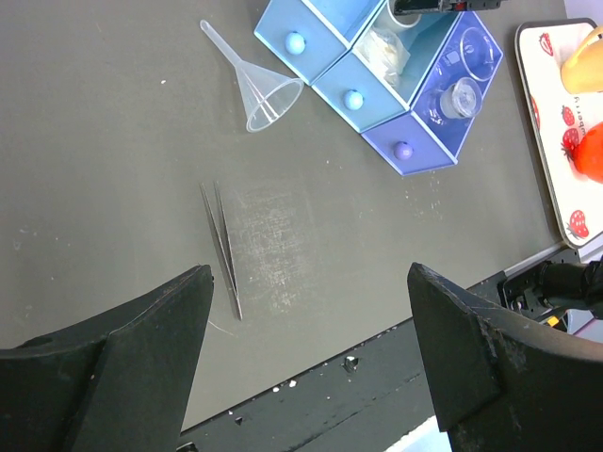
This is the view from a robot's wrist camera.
the round knob at (x=294, y=42) left/right of gripper = left
fingertip approach distance the round knob at (x=294, y=42) (inches) = 10
